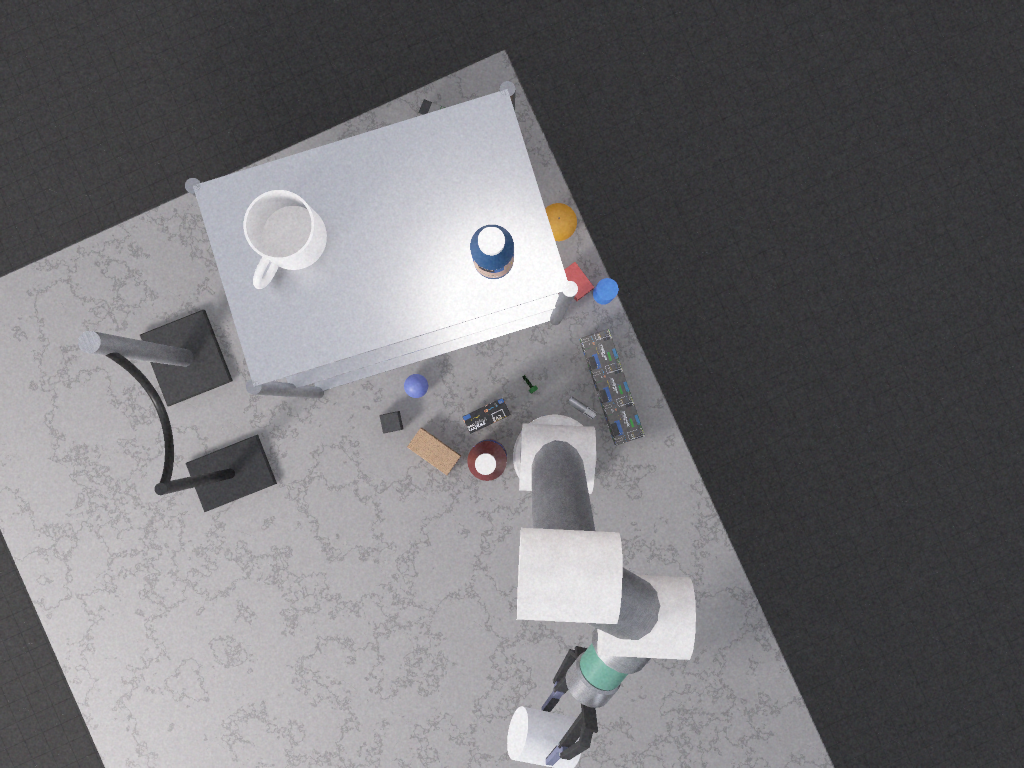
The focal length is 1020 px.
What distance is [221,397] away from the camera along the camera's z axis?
1.70 meters

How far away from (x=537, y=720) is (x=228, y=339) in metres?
0.79

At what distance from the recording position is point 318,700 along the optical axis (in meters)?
1.68

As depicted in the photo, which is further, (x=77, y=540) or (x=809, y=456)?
(x=809, y=456)

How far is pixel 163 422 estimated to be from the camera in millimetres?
1459

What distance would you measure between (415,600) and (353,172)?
74.6 centimetres

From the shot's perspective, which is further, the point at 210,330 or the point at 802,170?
the point at 802,170

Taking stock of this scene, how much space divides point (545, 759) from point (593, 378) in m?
0.59

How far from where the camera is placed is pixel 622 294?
2422mm

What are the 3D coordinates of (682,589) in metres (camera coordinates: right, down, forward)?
(0.212, 0.256, 1.271)

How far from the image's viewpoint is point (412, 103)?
1.71m

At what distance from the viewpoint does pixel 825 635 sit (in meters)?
2.40

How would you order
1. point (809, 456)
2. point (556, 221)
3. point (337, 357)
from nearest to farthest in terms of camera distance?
1. point (337, 357)
2. point (556, 221)
3. point (809, 456)

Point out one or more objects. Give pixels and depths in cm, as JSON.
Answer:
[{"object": "battery", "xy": [582, 408], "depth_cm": 168.1}, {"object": "box", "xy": [486, 415], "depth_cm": 161.2}]

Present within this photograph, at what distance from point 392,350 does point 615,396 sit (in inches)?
15.32

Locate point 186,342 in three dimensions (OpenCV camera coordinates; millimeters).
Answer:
(-537, -68, 1684)

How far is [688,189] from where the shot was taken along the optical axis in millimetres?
2429

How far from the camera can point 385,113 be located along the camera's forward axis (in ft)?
5.61
